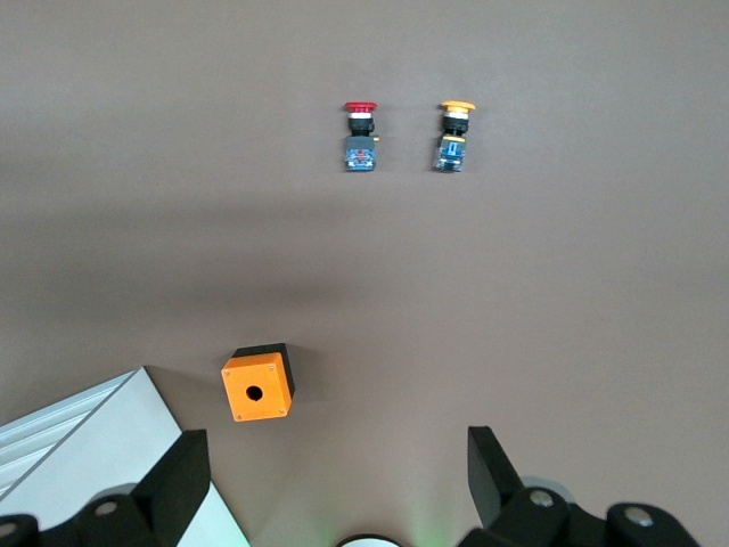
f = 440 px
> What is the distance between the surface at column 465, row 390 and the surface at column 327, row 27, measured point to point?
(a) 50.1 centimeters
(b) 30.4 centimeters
(a) 50.1 centimeters
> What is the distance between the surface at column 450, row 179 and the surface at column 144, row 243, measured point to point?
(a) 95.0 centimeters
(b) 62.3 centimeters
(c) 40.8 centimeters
(c) 40.8 centimeters
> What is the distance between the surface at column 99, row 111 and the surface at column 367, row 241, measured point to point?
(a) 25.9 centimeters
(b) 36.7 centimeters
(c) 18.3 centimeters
(b) 36.7 centimeters
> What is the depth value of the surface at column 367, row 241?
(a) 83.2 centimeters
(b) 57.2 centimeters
(b) 57.2 centimeters
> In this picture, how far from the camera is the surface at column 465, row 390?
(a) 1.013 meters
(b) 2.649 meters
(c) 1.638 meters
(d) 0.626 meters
(d) 0.626 meters
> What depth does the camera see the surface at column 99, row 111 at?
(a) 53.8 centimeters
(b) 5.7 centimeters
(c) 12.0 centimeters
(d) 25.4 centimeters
(a) 53.8 centimeters
